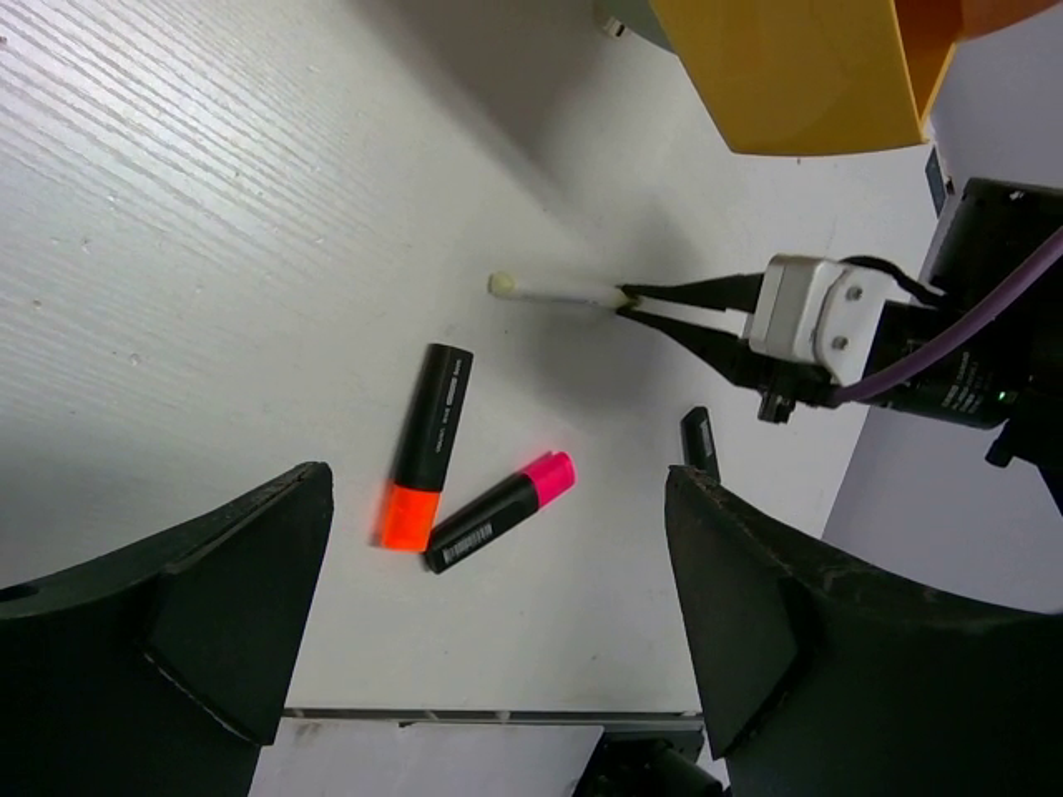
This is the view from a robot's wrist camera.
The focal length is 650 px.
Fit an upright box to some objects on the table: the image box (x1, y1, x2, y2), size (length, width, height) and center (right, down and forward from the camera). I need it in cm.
1. orange and black highlighter: [380, 344, 473, 553]; [10.4, 2.1, 1.6]; [-5.5, 2.5, 32.6] cm
2. small black object: [394, 344, 473, 493]; [7.3, 2.1, 1.6]; [-5.0, 0.9, 32.6] cm

